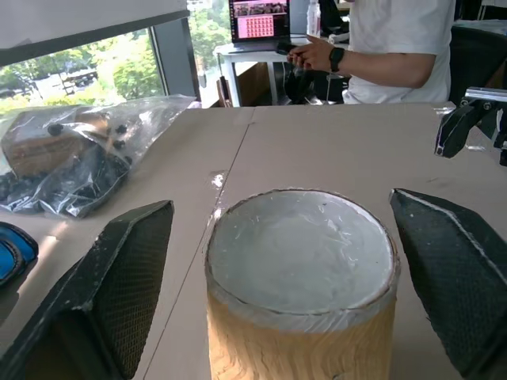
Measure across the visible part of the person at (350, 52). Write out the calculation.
Physical span ≈ 42.0 cm
Edge pixels: (290, 52), (449, 52)
Apparent span = 449 - 290 = 159 px
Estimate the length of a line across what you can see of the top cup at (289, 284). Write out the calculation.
Physical span ≈ 5.0 cm
Edge pixels: (207, 284), (397, 284)
Apparent span = 397 - 207 = 190 px
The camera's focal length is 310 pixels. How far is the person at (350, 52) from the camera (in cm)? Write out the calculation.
Depth = focal length * physical span / apparent span = 310 * 42.0 / 159 = 81.9 cm
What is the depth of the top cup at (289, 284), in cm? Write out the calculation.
Depth = focal length * physical span / apparent span = 310 * 5.0 / 190 = 8.2 cm
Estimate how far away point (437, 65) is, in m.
0.807
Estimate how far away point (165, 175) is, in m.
0.450
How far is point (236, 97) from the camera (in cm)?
100.6
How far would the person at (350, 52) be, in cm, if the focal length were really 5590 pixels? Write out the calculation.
Depth = focal length * physical span / apparent span = 5590 * 42.0 / 159 = 1476.6 cm
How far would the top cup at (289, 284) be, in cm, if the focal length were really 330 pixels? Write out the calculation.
Depth = focal length * physical span / apparent span = 330 * 5.0 / 190 = 8.7 cm
